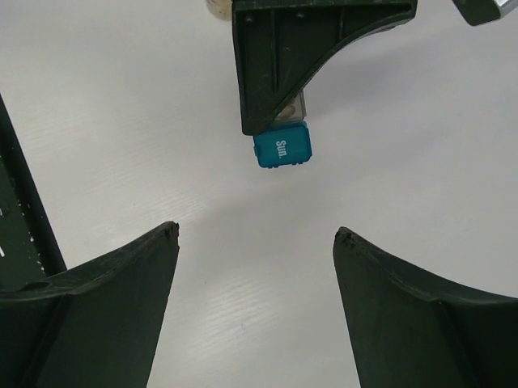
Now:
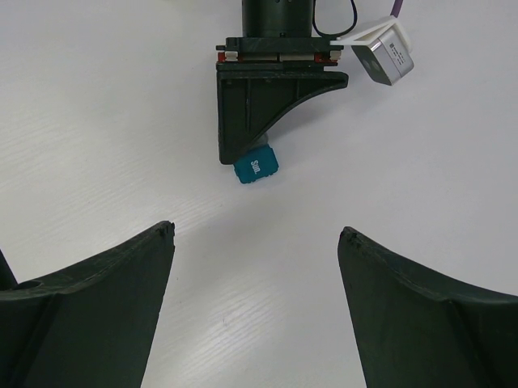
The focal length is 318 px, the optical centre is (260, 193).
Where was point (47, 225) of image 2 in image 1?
[96, 220]
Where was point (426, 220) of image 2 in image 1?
[442, 255]
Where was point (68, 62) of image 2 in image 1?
[128, 73]
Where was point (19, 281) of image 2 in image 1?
[68, 267]
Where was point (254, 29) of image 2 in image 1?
moved
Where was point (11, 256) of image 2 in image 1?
[64, 244]
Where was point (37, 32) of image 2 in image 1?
[105, 43]
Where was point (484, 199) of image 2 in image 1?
[501, 241]
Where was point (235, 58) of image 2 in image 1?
moved
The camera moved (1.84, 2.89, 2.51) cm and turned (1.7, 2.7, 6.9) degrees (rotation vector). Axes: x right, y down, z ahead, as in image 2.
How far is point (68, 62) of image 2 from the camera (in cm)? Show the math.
In image 1: (128, 73)
Lens distortion: small
Without the rotation = (128, 73) rotated by (-1.7, -2.7, -6.9) degrees = (98, 99)
Disparity in y = 99 − 62 = 37 px
Pixels from centre = 99 − 193 = -94 px
Depth = (focal length × move down − pixels from centre × move ahead) ÷ disparity = (318 × 2.89 − (-94) × 2.51) ÷ 37 = (919.02 − (-235.94)) ÷ 37 = 1154.96 ÷ 37 = 31.2 cm
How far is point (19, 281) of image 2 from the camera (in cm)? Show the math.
In image 1: (68, 267)
Lens distortion: small
Without the rotation = (68, 267) rotated by (-1.7, -2.7, -6.9) degrees = (57, 304)
Disparity in x = 57 − 19 = 38 px
Pixels from centre = 57 − 260 = -203 px
Depth = (focal length × move right − pixels from centre × move ahead) ÷ disparity = (318 × 1.84 − (-203) × 2.51) ÷ 38 = (585.12 − (-509.53)) ÷ 38 = 1094.65 ÷ 38 = 28.8 cm
